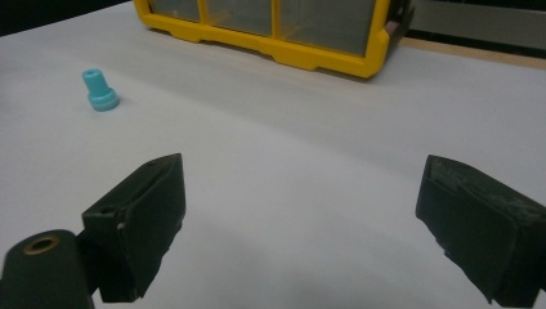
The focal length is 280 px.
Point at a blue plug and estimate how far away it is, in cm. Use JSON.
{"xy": [103, 98], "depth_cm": 28.0}
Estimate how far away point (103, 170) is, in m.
0.224
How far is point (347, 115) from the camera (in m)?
0.272
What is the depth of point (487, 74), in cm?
32.6
